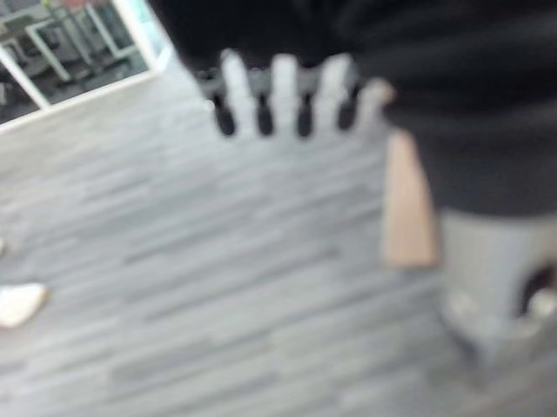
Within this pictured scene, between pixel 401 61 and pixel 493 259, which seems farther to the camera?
pixel 493 259

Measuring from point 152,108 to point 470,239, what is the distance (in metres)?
1.41

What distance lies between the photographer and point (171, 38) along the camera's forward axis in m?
0.09

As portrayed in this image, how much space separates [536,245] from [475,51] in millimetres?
98

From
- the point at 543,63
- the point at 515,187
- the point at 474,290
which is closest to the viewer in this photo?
the point at 543,63

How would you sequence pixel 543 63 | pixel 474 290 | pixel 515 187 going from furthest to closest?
pixel 474 290
pixel 515 187
pixel 543 63

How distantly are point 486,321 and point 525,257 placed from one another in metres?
0.06

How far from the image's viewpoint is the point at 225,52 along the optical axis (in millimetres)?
92

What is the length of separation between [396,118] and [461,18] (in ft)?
0.13

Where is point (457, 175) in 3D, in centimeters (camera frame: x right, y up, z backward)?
(7.2, 2.1, -11.4)

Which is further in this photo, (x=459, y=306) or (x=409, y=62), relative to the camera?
(x=459, y=306)

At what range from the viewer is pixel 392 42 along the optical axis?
0.09 metres

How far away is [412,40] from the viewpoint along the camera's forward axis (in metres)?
0.09

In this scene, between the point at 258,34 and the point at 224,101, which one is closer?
the point at 258,34

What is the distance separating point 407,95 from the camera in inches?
4.05

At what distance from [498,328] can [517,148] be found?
0.13 m

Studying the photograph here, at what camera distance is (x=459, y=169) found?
11.2cm

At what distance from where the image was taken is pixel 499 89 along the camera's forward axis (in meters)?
0.09

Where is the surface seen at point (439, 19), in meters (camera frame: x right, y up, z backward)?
(0.045, 0.059, -0.078)

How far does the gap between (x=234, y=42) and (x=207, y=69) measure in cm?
1.6

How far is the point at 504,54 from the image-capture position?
7.8cm

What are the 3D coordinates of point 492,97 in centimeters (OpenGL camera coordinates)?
(6.7, 4.1, -8.7)

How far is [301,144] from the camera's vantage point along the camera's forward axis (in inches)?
32.38
